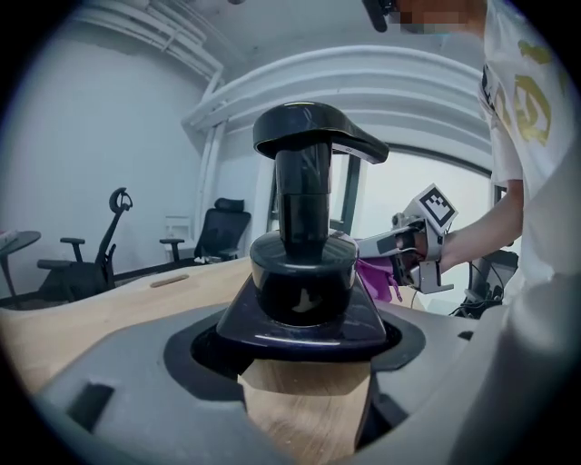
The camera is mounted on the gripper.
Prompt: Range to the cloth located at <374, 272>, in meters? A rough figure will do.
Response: 0.18 m.

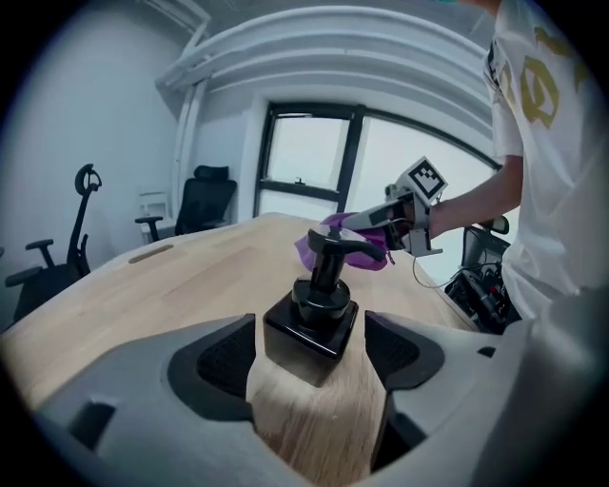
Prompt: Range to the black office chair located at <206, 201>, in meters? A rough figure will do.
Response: 1.05 m.

